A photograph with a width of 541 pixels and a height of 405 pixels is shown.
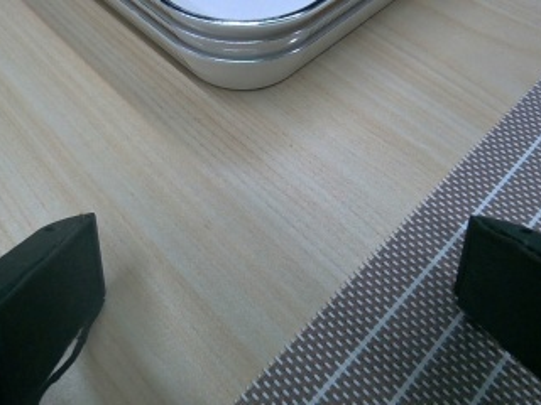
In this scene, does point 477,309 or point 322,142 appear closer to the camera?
point 477,309

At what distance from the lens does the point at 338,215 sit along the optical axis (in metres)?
0.11

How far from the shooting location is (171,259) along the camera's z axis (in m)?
0.10

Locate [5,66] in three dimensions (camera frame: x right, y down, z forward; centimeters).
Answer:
(-9.8, -5.1, 12.8)

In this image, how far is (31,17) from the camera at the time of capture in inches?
5.54

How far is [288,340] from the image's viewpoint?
92 mm

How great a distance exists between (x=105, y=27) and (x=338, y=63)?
3.63 inches

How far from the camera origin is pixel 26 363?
0.06m

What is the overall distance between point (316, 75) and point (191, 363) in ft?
0.34

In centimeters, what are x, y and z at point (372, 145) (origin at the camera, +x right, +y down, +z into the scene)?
(3.3, -1.8, 12.1)

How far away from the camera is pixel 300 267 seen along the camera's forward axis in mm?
101

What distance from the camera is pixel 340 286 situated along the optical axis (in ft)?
0.33

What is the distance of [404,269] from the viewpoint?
10.2 centimetres

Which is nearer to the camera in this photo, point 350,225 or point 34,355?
point 34,355

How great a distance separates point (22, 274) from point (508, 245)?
0.291 feet

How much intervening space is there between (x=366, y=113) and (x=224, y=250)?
0.222ft

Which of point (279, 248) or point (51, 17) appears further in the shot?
point (51, 17)

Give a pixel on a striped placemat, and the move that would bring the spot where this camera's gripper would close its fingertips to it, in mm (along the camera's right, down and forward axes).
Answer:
[404, 318], offset (33, 21, -17)
